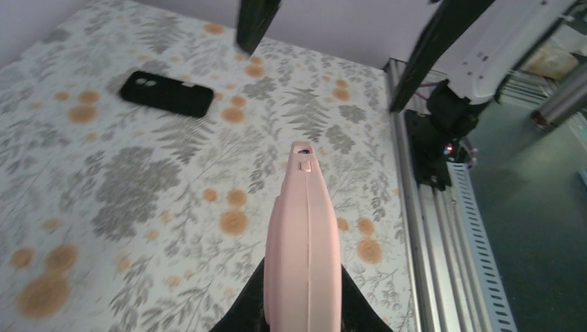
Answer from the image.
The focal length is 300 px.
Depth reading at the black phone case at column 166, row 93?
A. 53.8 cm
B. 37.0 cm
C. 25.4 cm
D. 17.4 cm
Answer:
A
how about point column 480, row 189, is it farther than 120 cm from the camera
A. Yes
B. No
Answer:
B
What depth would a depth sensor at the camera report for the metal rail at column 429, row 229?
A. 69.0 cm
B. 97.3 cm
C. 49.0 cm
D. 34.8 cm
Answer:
C
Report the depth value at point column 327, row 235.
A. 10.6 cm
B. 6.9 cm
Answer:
B
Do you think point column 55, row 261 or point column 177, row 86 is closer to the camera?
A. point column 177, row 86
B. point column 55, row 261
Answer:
B
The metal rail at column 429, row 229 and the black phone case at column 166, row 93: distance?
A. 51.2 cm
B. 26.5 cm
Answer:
A
